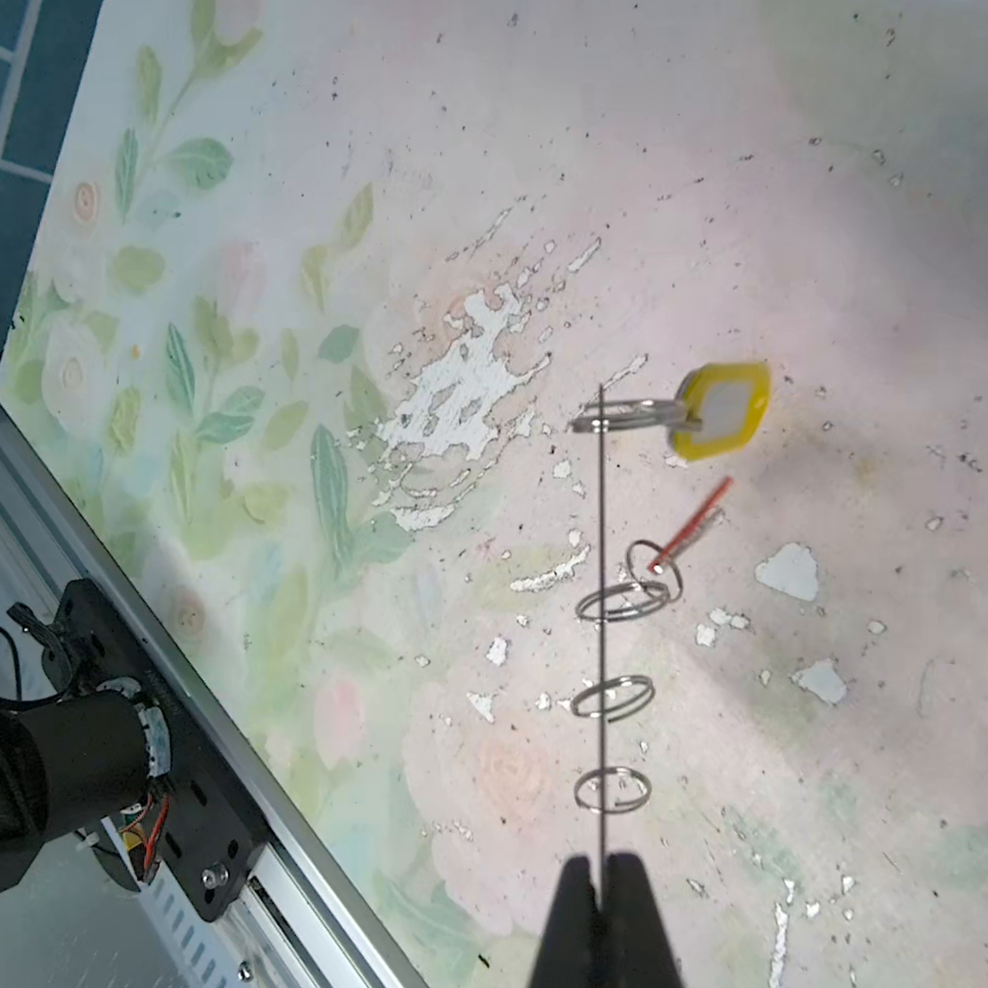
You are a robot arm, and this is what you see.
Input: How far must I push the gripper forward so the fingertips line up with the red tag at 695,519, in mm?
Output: 157 millimetres
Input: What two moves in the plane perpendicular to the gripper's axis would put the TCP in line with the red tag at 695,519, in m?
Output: 0.039 metres right and 0.032 metres down
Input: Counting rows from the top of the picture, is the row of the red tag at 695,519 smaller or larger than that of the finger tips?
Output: smaller
